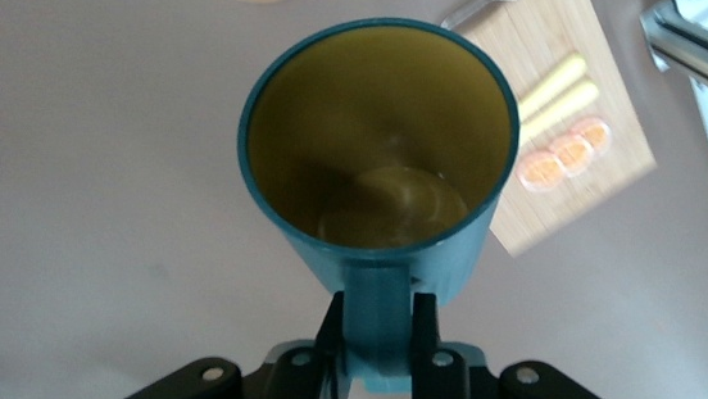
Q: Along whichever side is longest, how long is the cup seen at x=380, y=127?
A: My estimate is 9.9 cm.
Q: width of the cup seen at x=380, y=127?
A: Maybe 7.0 cm.
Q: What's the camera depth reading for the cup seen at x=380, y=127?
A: Maybe 20.0 cm.
